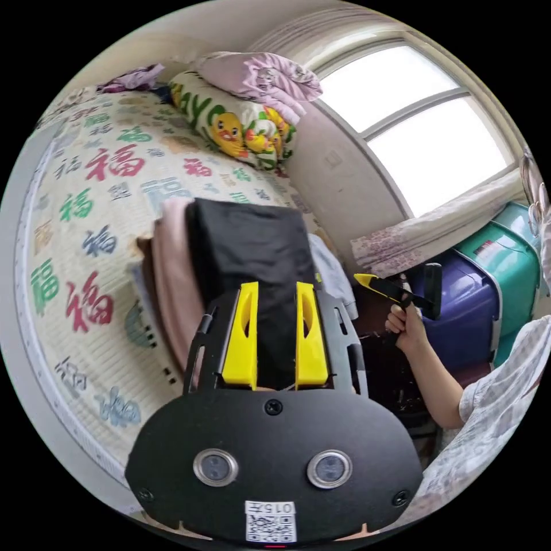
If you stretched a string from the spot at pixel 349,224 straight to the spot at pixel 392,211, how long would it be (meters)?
0.298 m
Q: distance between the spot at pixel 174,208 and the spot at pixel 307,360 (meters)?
0.243 m
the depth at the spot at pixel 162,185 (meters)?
0.355 m
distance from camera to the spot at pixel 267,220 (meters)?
0.282 m
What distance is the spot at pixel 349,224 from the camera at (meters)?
0.978 m
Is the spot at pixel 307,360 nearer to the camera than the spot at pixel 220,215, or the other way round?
the spot at pixel 307,360
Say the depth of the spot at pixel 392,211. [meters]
0.802 m
